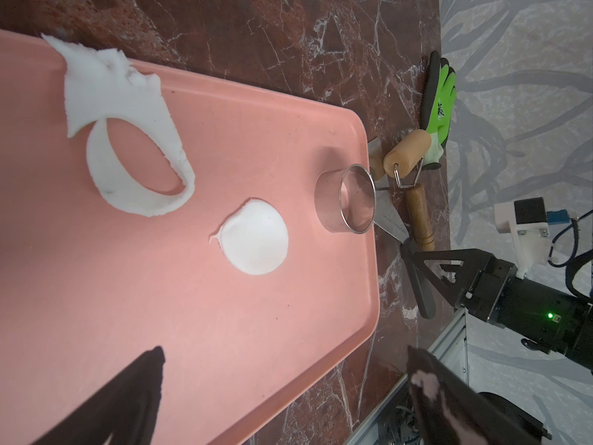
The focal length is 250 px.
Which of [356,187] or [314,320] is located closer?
[314,320]

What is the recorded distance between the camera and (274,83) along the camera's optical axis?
24.1cm

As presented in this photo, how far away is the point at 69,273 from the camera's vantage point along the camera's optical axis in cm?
13.4

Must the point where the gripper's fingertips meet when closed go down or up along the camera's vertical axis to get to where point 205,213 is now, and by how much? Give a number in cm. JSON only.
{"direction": "up", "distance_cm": 5.7}

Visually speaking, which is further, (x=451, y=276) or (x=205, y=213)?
(x=451, y=276)

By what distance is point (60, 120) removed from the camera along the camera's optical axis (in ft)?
0.432

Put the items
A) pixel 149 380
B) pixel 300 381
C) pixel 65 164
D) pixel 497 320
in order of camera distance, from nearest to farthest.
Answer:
pixel 149 380, pixel 65 164, pixel 300 381, pixel 497 320

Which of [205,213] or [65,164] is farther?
[205,213]

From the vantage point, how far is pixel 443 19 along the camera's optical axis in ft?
1.970

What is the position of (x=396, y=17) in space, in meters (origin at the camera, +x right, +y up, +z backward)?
(0.162, 0.311, -0.414)

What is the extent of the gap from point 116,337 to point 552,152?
72.6 cm

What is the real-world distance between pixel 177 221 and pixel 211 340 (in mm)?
90

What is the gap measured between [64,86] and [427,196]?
52.8cm

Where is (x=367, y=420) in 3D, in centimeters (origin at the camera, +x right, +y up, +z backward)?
(9.6, -25.2, -34.6)

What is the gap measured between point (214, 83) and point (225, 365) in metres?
0.209

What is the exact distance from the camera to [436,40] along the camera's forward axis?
53.5cm

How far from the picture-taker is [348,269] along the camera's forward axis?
316 mm

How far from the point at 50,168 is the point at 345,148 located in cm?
27.5

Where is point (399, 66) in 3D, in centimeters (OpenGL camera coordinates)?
(16.9, 24.0, -42.1)

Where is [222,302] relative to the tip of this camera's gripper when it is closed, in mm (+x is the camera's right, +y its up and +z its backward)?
(-54, -10, -103)

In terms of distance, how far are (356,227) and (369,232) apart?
5.8cm

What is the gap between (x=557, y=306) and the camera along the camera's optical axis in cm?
26.0

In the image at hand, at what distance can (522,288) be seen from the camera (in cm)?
28.1

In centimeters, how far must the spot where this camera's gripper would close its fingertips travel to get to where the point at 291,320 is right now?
16.0

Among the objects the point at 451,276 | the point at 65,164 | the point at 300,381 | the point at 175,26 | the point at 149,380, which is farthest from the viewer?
the point at 451,276

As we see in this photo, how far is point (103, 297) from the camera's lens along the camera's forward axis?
0.475ft

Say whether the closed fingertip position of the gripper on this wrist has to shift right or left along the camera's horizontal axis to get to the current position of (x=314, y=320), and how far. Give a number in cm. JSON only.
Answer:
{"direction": "right", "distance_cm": 2.4}
